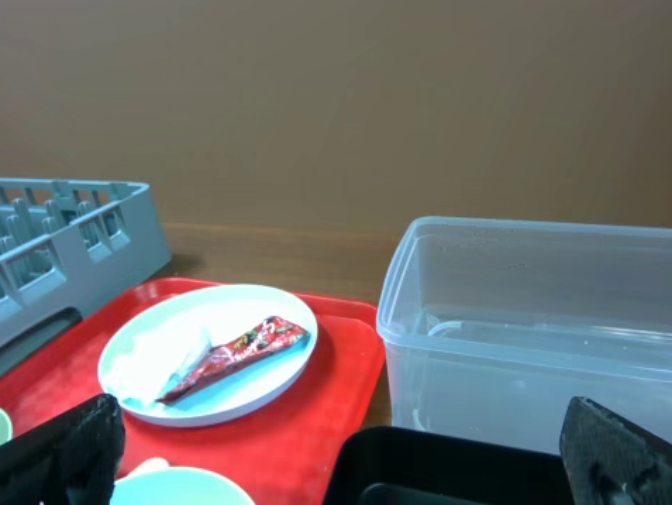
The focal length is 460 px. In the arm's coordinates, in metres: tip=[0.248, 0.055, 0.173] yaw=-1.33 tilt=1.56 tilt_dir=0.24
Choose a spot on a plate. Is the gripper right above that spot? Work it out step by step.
Plate: at (220, 312)
Where the gripper would land: below the picture
Gap right in the picture ≈ -0.134 m
Gap up in the picture ≈ 0.319 m
Picture right, in the arm's axes = (cos(yaw), sin(yaw)) = (cos(-1.33), sin(-1.33)) = (0.238, -0.971)
Picture up, in the arm's axes = (-sin(yaw), cos(yaw)) = (0.971, 0.238)
Move = gap right * picture right + gap up * picture up = -0.134 * (0.238, -0.971) + 0.319 * (0.971, 0.238) = (0.278, 0.206) m
Target = tip + move = (0.248, 0.055) + (0.278, 0.206) = (0.526, 0.261) m
Length of the move = sqrt(0.278^2 + 0.206^2) = 0.346 m
Lined up (within 0.02 m)? 0.346 >= 0.02, so no
